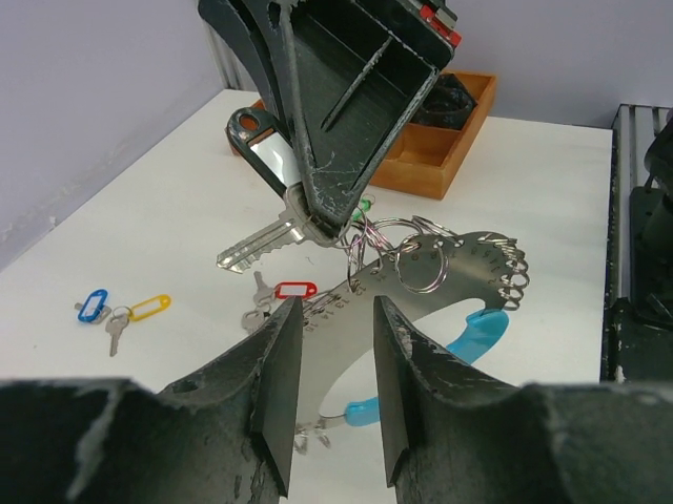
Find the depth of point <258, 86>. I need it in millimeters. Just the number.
172
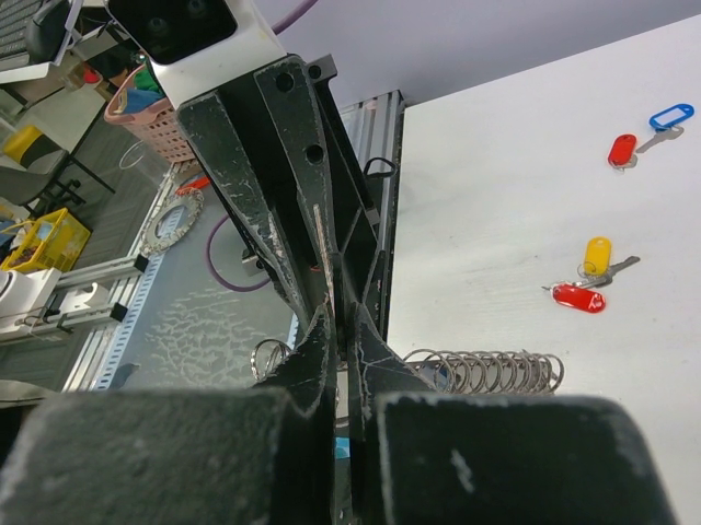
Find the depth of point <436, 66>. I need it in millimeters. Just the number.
733
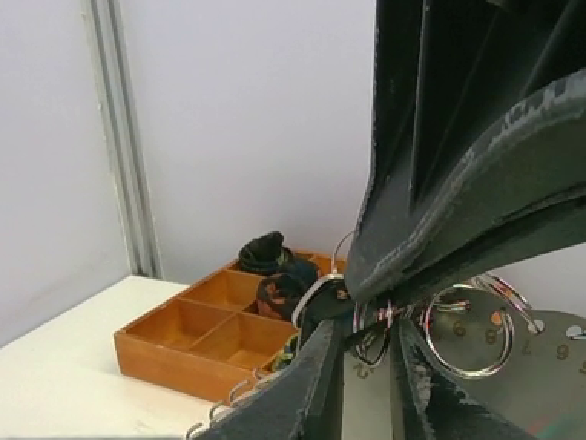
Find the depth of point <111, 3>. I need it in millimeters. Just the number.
813
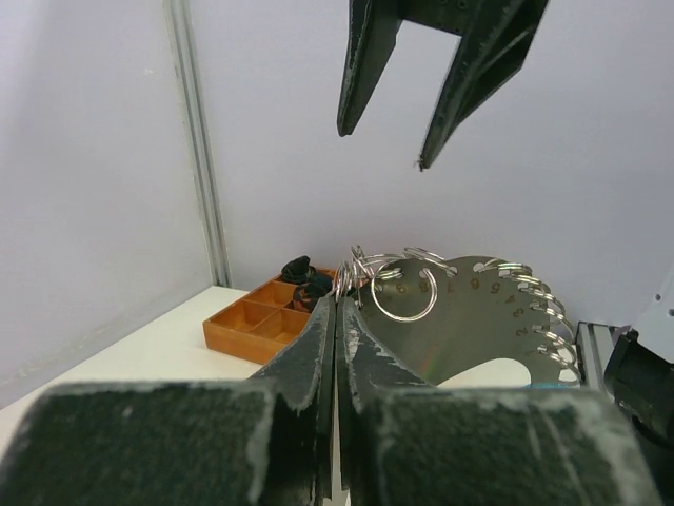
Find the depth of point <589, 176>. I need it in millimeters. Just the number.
602
